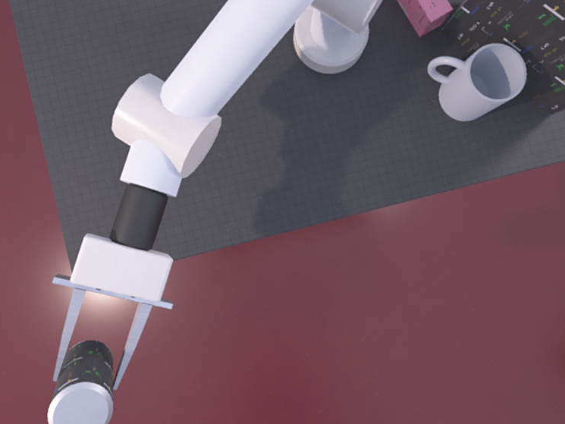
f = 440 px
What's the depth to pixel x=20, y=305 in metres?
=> 1.32
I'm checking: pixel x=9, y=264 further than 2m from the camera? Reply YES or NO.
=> NO
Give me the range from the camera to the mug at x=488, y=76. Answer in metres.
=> 0.62
